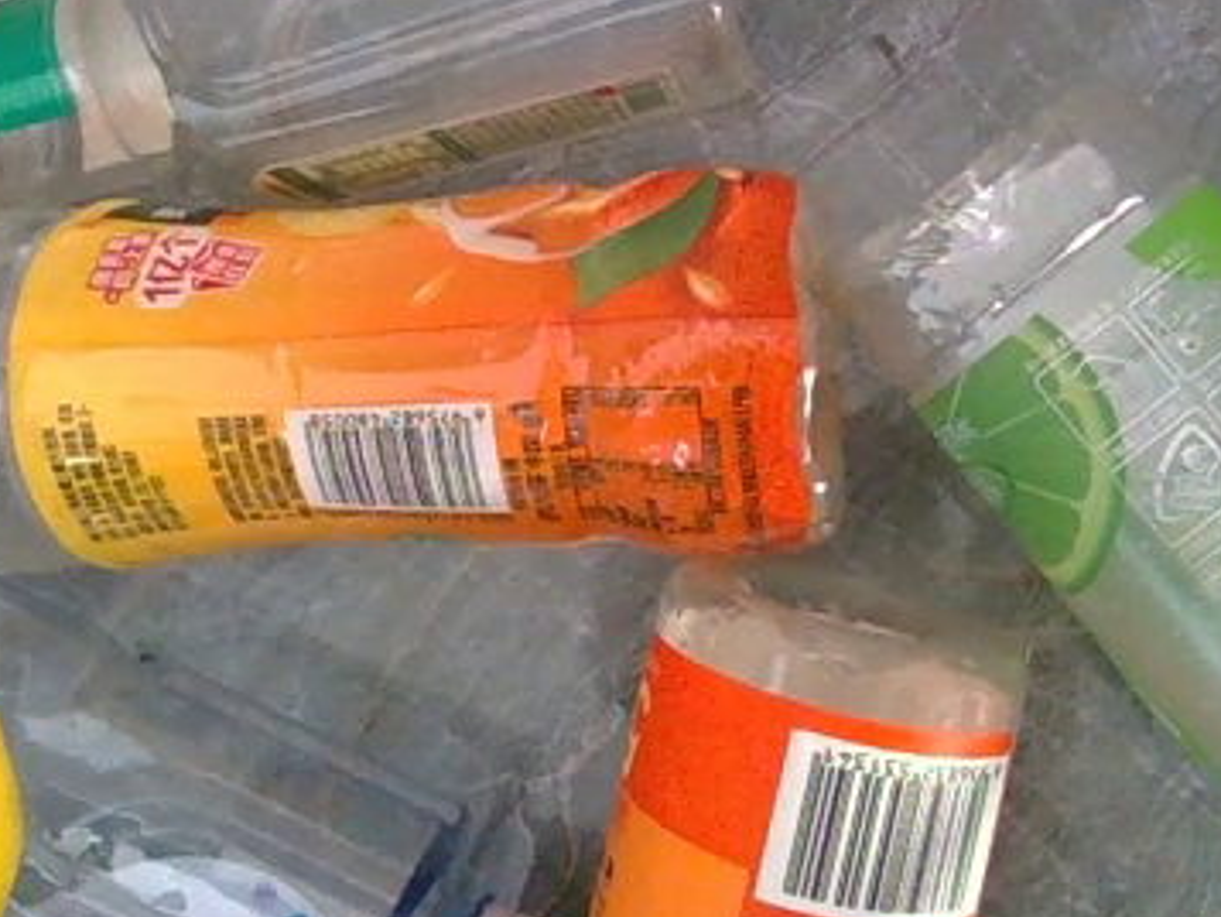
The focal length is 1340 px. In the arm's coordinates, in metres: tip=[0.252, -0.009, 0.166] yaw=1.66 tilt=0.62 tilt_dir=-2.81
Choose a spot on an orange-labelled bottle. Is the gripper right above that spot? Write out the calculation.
Orange-labelled bottle: pixel (815, 863)
Spot straight below the gripper: (796, 617)
Offset right in the picture ≈ 0.003 m
Offset up in the picture ≈ -0.032 m
Picture right, in the arm's axes = (cos(yaw), sin(yaw)) = (cos(1.66), sin(1.66)) = (-0.089, 0.996)
Picture up, in the arm's axes = (-sin(yaw), cos(yaw)) = (-0.996, -0.089)
Move = offset right × picture right + offset up × picture up = 0.003 × (-0.089, 0.996) + (-0.032) × (-0.996, -0.089) = (0.032, 0.006) m
Target = tip + move = (0.252, -0.009) + (0.032, 0.006) = (0.284, -0.003) m
Length of the move = √(0.032² + 0.006²) = 0.033 m
Lined up (within 0.02 m)? 0.033 ≥ 0.02, so no
